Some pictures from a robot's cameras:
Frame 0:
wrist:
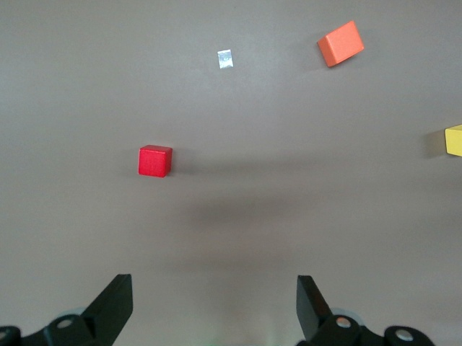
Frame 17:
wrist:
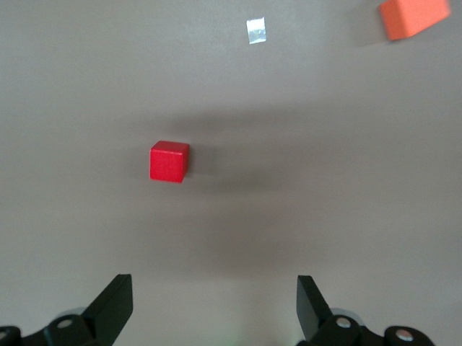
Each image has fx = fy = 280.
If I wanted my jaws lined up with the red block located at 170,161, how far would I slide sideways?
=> 8.2 cm to the left
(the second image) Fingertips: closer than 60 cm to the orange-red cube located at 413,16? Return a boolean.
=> True
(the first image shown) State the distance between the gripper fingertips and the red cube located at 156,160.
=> ~37.7 cm
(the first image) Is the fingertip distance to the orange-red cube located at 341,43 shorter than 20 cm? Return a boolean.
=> False
